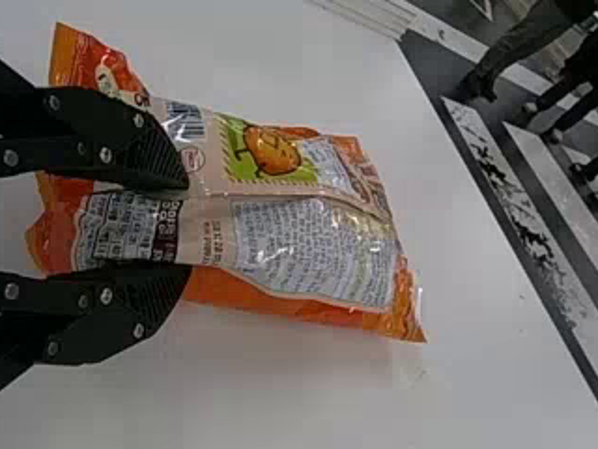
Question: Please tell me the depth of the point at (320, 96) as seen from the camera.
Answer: It's roughly 16.9 inches from the lens.

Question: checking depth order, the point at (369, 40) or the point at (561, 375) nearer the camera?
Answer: The point at (561, 375), by the look of it.

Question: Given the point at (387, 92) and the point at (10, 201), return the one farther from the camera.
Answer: The more distant is the point at (387, 92).

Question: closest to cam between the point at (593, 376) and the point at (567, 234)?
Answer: Looks like the point at (593, 376).

